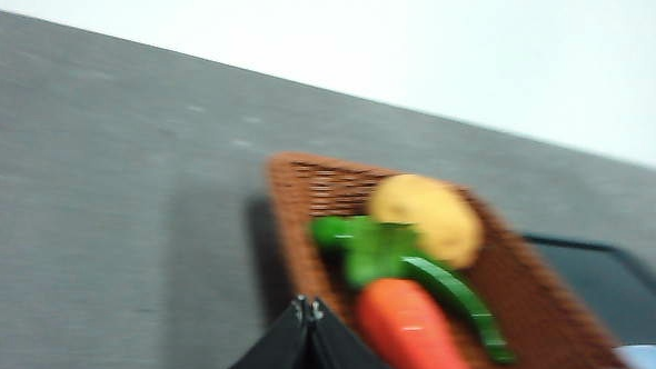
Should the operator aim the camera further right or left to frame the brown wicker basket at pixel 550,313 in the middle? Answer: right
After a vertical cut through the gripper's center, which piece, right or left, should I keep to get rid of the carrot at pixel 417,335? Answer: left
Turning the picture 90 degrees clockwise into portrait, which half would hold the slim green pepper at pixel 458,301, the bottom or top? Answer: bottom
